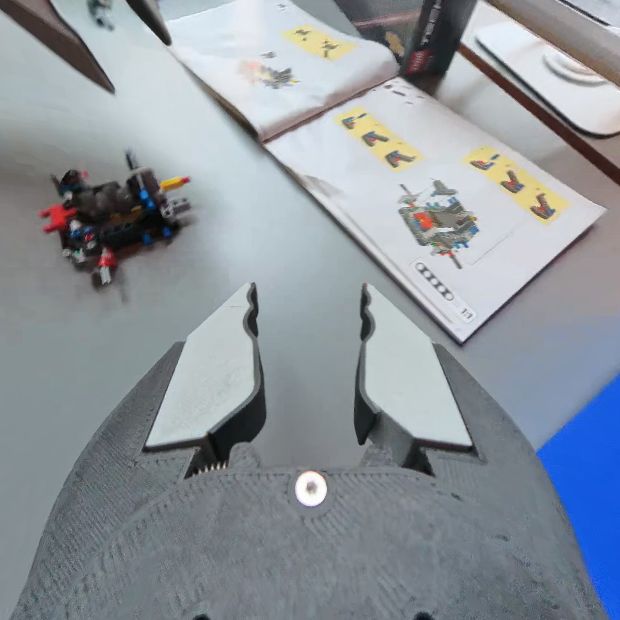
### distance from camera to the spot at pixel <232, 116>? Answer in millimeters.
Maybe 283 mm.

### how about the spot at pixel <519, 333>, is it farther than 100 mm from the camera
Yes

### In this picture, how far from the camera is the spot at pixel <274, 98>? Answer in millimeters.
274 mm.

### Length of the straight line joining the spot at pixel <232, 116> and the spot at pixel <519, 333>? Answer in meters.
The distance is about 0.35 m.

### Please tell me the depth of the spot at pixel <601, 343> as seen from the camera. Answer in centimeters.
The depth is 20 cm.

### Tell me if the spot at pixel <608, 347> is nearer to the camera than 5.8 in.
No

